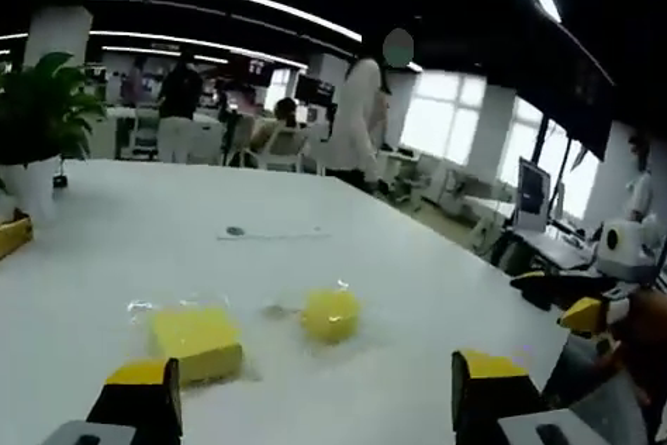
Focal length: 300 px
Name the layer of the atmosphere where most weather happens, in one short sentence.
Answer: Most weather happens in the troposphere.
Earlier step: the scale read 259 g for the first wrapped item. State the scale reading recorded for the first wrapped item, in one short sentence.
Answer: The scale read 259 g for the first wrapped item.
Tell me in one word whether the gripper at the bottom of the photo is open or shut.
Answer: Open
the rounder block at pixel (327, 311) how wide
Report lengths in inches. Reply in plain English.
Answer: The real width of the rounder block at pixel (327, 311) is roughly 3.0 in.
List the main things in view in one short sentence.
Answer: There are two yellow objects in clear wrapping on a white table, a potted plant, yellow-tipped gripper jaws, people, chairs, a monitor and windows.
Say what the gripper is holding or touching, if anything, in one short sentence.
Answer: The gripper isn't holding anything; its jaws are apart.
